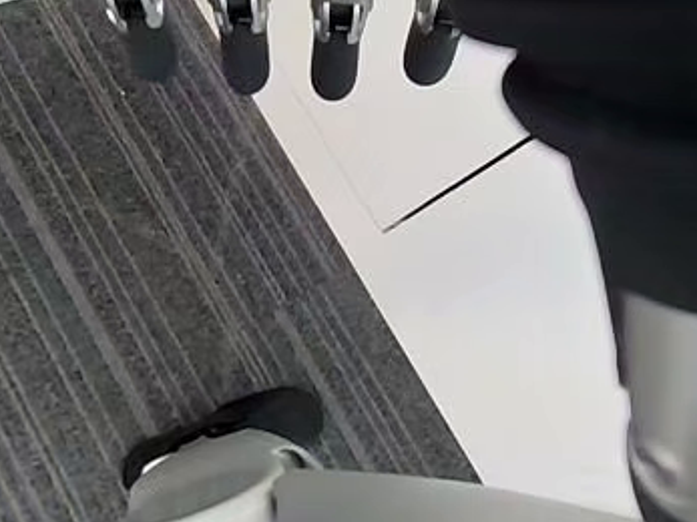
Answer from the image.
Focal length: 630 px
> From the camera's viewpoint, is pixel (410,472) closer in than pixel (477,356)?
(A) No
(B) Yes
(A) No
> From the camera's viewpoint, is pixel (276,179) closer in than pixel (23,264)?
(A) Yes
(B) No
(B) No
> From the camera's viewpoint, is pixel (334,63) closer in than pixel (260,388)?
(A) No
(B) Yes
(B) Yes
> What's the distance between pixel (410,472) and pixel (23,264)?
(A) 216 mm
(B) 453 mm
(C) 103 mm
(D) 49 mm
(B) 453 mm
